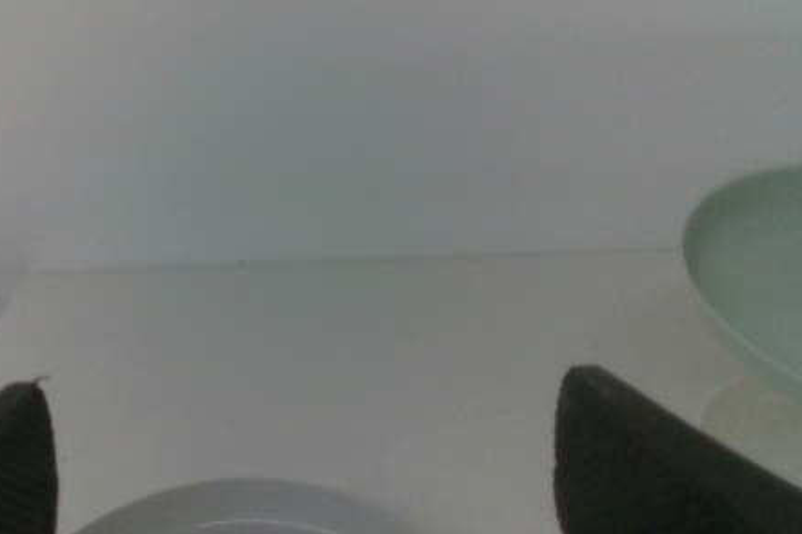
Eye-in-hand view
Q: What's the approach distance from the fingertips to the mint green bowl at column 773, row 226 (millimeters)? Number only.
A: 300
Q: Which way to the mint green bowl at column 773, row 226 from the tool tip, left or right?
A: right
